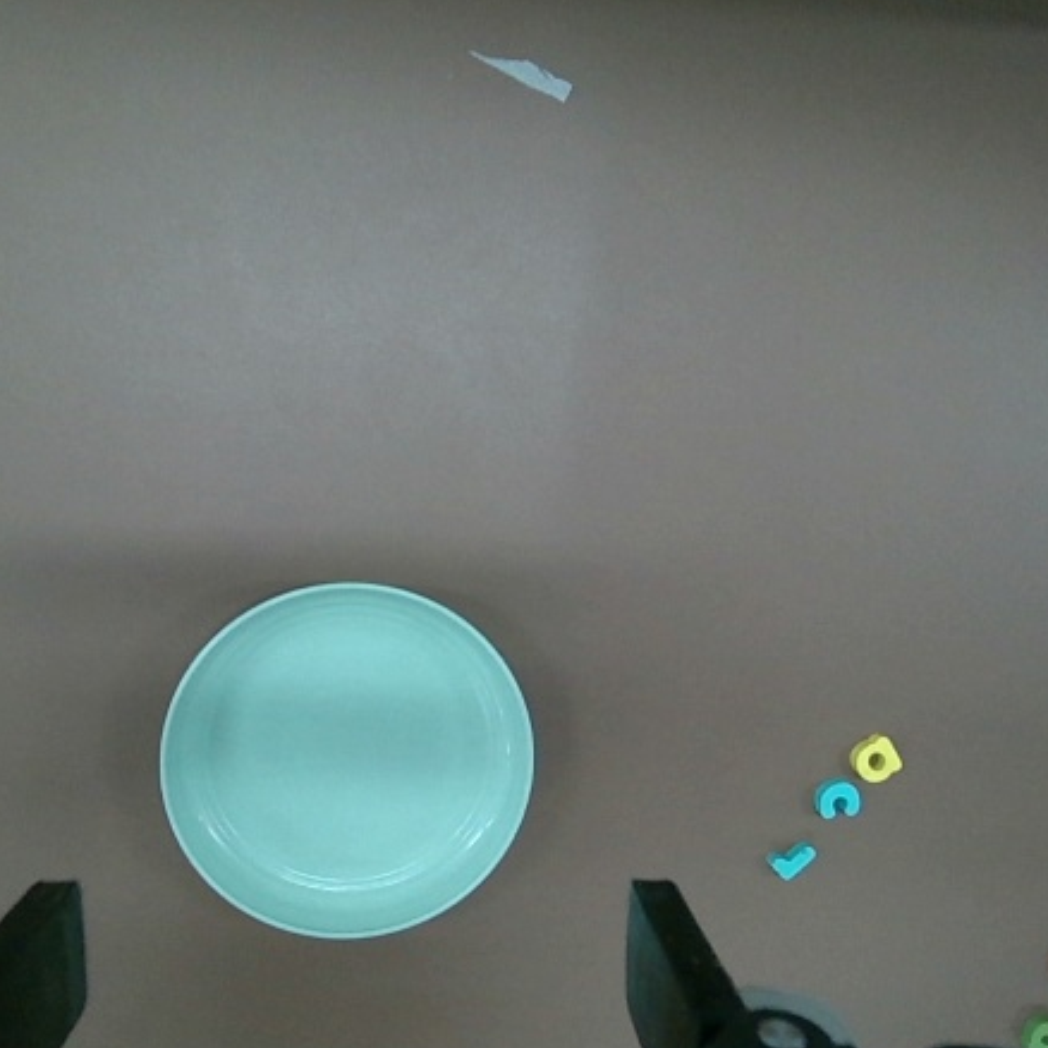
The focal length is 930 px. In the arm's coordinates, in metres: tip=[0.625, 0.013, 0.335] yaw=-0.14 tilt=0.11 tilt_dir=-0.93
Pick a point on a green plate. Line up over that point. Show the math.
Green plate: pixel (348, 745)
Spot straight below the gripper: (347, 560)
Error right in the image ~ -0.003 m
Error up in the image ~ -0.102 m
Image right, in the arm's axes = (cos(yaw), sin(yaw)) = (cos(-0.14), sin(-0.14)) = (0.990, -0.140)
Image up, in the arm's axes = (-sin(yaw), cos(yaw)) = (0.140, 0.990)
Move = error right * image right + error up * image up = -0.003 * (0.990, -0.140) + (-0.102) * (0.140, 0.990) = (-0.017, -0.101) m
Goal = tip + move = (0.625, 0.013) + (-0.017, -0.101) = (0.608, -0.088) m
Length of the move = sqrt((-0.017)**2 + (-0.101)**2) = 0.102 m
Already lined up (within 0.02 m)? 0.102 >= 0.02, so no
